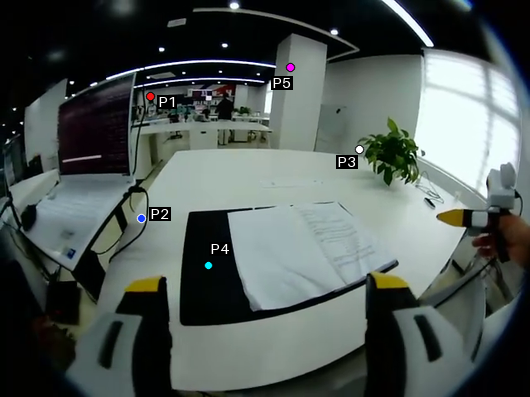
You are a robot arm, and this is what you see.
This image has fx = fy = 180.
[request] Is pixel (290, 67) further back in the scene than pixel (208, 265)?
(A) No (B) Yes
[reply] (B)
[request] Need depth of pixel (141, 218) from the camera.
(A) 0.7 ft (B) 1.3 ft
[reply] (B)
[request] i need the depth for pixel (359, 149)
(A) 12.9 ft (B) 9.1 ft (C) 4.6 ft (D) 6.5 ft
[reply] (B)
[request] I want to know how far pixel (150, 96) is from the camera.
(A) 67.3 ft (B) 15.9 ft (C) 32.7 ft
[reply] (B)
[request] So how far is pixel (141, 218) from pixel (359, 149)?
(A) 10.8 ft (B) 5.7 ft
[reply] (A)
